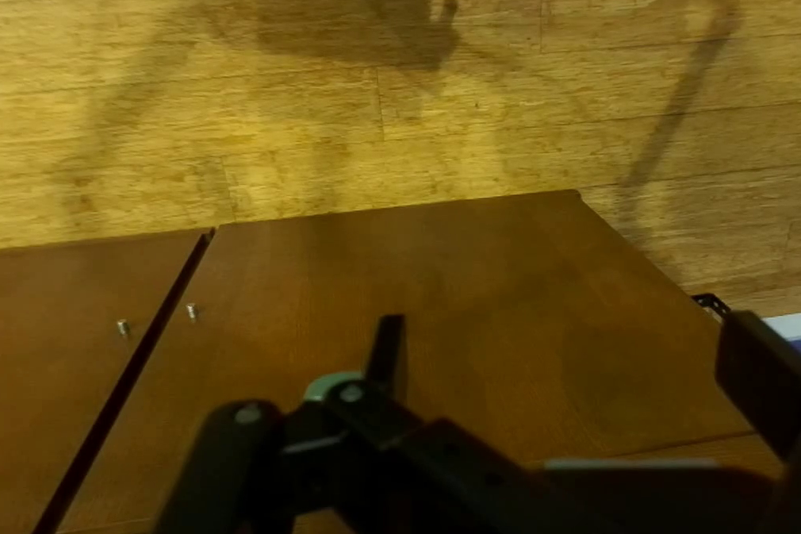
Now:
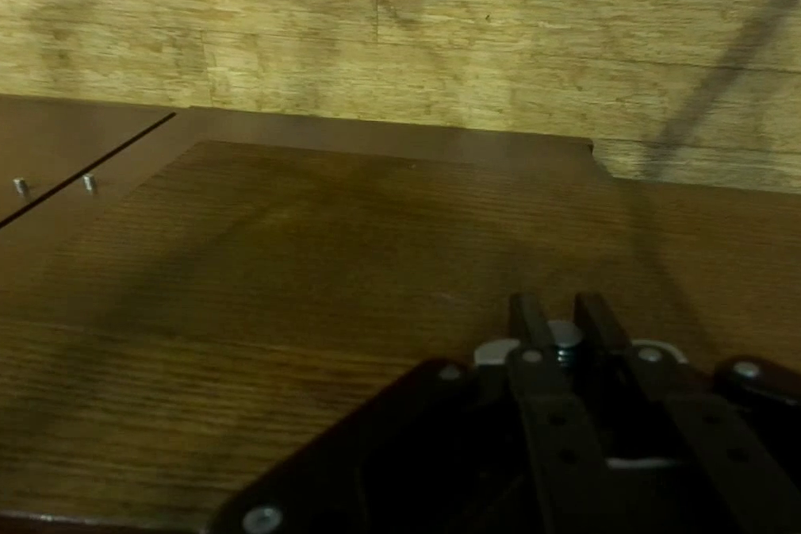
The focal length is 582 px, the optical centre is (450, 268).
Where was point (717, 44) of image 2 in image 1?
[662, 97]
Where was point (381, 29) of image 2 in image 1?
[386, 129]
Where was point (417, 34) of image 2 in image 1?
[418, 128]
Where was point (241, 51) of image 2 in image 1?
[260, 168]
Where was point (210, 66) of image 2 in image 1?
[231, 185]
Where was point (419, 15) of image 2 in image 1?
[419, 112]
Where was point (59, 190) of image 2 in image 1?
[165, 322]
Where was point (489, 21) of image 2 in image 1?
[478, 108]
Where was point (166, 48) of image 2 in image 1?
[188, 177]
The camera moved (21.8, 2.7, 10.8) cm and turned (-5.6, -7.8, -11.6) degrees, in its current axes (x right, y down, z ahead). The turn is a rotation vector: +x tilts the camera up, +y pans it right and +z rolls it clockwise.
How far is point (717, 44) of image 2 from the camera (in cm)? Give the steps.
Same point in image 1: (662, 97)
Lens distortion: small
Without the rotation = (662, 97) rotated by (5.6, 7.8, 11.6) degrees = (806, 80)
Shift in x = 806 − 717 = 89 px
Pixels from centre = 806 − 450 = 356 px
Depth = (focal length × move right − pixels from centre × move ahead) / shift = (582 × 21.8 − 356 × 10.8) / 89 = (12687.6 − 3844.8) / 89 = 8842.8 / 89 = 99.4 cm
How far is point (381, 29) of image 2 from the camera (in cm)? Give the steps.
Same point in image 1: (386, 129)
Lens distortion: small
Without the rotation = (386, 129) rotated by (5.6, 7.8, 11.6) degrees = (500, 66)
Shift in x = 500 − 381 = 119 px
Pixels from centre = 500 − 450 = 50 px
Depth = (focal length × move right − pixels from centre × move ahead) / shift = (582 × 21.8 − 50 × 10.8) / 119 = (12687.6 − 540) / 119 = 12147.6 / 119 = 102.1 cm
